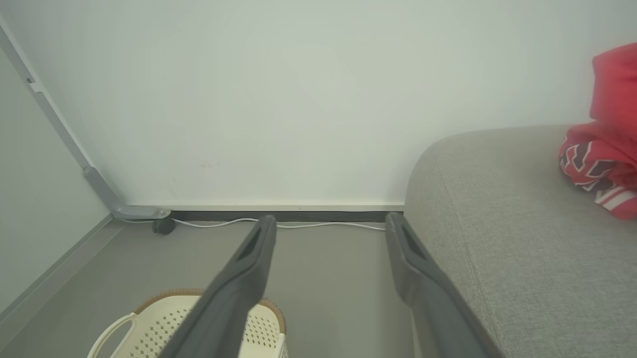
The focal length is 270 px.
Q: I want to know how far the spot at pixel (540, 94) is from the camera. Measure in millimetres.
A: 561 millimetres
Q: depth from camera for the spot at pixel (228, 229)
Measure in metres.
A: 0.888 metres
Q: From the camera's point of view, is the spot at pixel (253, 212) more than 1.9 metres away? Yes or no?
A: no
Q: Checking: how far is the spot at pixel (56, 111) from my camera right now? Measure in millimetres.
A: 769 millimetres
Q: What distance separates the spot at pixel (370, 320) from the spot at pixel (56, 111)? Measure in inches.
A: 39.8 inches
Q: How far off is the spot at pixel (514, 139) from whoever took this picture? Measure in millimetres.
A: 412 millimetres
